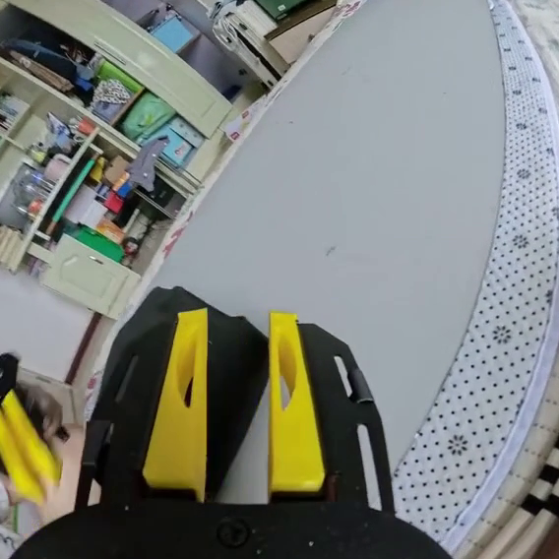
3D distance between the surface at (x=165, y=199) and the surface at (x=89, y=234) (m):
0.68
3D distance between the surface at (x=42, y=244) and the surface at (x=34, y=296) (m):
0.72
3D distance between the surface at (x=51, y=95) and the surface at (x=163, y=102) (m):
0.84
the surface at (x=133, y=212) camera range (m):
2.17
the surface at (x=34, y=296) depth (m):
1.84
the surface at (x=89, y=234) depth (m):
1.82
the surface at (x=163, y=102) depth (from camera) (m):
1.79
